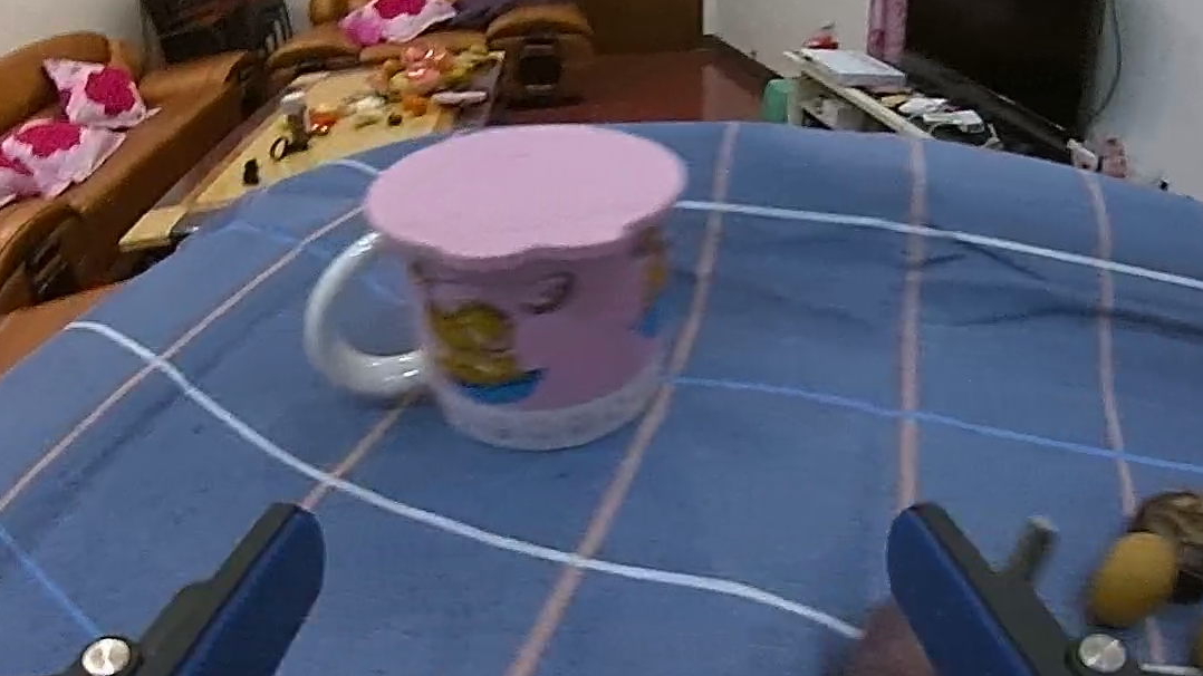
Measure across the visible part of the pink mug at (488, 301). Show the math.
Physical size ≈ 11.2 cm
Endpoints: (474, 437), (507, 128)
Apparent size = √((507 - 474)² + (437 - 128)²) = 311 px
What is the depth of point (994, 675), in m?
0.067
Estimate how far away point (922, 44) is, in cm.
174.6
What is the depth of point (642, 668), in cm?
15.1
